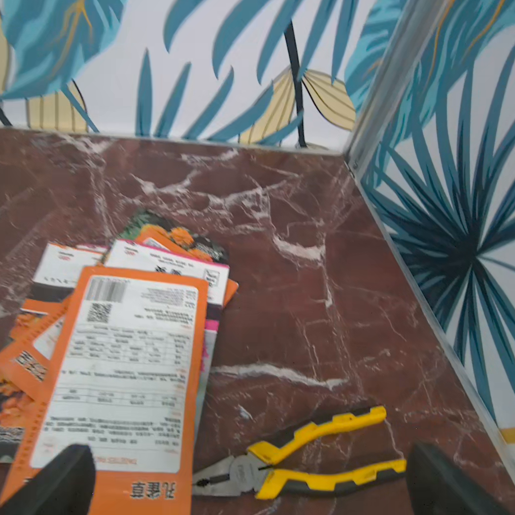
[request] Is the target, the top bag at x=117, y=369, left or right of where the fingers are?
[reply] Left for the top bag at x=117, y=369.
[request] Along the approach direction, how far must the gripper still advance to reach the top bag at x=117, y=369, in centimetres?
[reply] I'd say 13cm.
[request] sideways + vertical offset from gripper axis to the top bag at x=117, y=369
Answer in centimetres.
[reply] The gripper should go 10cm left and 9cm down.
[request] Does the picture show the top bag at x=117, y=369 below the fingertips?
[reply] No.
